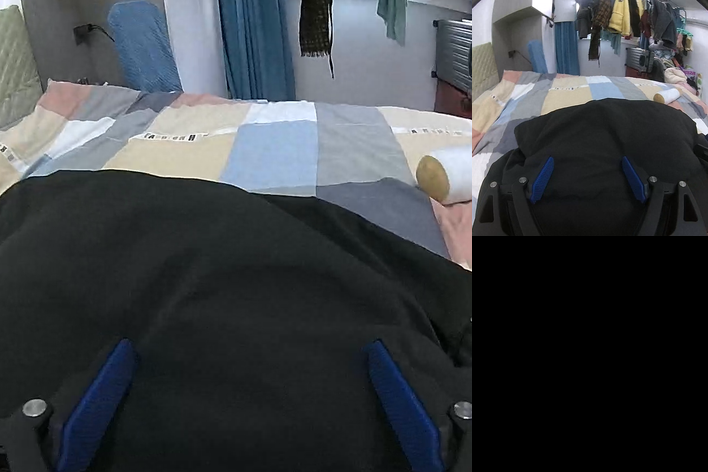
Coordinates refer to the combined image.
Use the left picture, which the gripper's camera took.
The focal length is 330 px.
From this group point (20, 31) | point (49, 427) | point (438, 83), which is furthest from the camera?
point (438, 83)

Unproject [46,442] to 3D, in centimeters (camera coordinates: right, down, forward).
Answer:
(-4.4, 4.7, 5.7)

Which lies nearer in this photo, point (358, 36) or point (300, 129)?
point (300, 129)

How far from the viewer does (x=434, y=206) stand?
15.73 inches

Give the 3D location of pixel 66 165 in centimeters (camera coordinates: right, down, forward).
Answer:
(-37.6, -15.8, 66.4)

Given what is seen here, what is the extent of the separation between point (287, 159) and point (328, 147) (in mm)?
90

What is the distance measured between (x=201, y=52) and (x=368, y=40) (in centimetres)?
107.4

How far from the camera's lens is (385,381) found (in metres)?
0.088

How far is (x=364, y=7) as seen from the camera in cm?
162.5

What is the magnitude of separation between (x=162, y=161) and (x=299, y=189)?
0.276m

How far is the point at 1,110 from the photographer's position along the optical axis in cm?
90.4

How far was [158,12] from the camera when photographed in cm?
112.3

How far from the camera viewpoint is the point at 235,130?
69.3 cm

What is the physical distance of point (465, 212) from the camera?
1.280 ft

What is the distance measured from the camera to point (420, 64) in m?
1.755

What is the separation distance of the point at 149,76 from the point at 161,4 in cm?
42.4

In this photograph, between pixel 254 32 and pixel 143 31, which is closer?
pixel 143 31

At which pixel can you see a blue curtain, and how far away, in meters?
(253, 17), 1.738 meters
